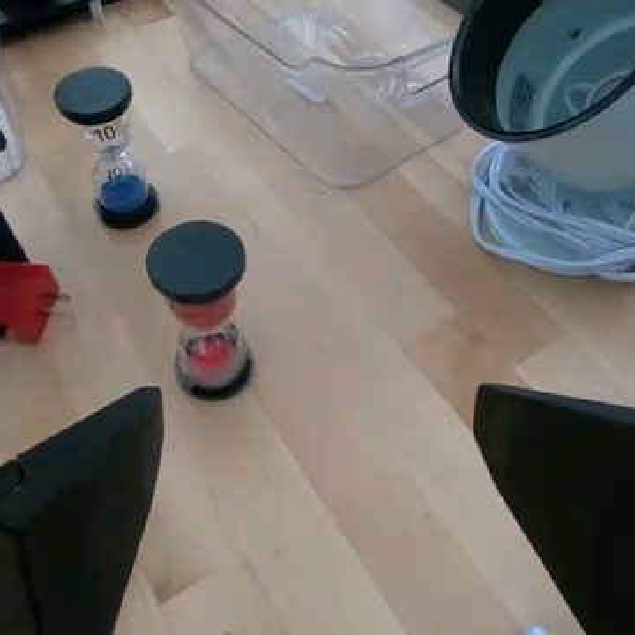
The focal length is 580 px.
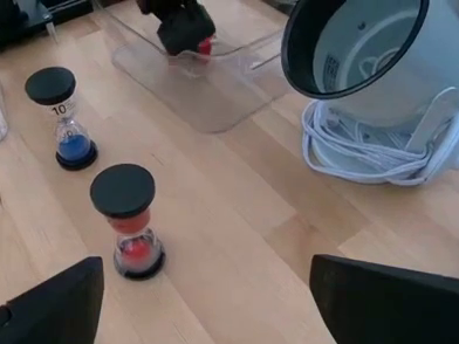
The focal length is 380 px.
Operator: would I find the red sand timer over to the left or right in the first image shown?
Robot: left
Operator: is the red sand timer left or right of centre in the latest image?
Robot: left
